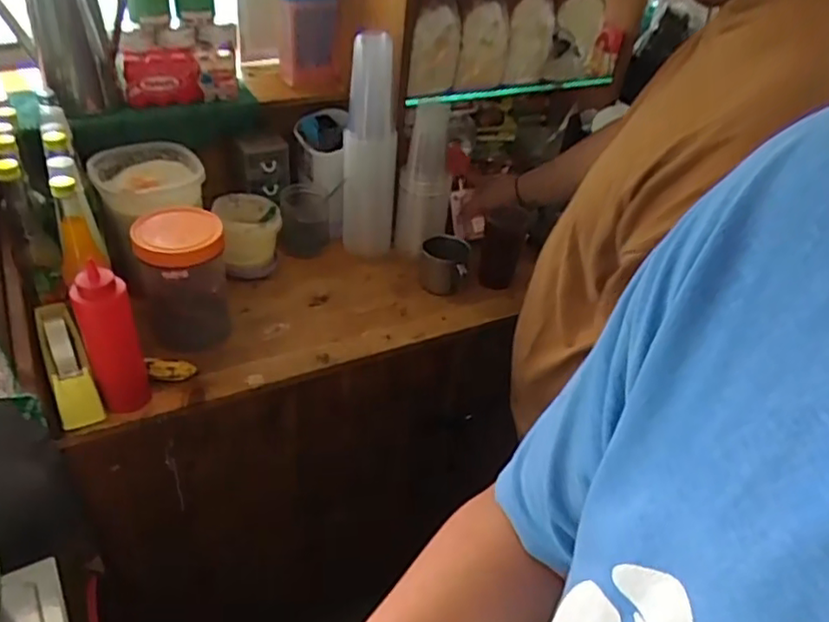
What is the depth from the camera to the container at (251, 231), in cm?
115.3
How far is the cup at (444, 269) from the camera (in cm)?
112.4
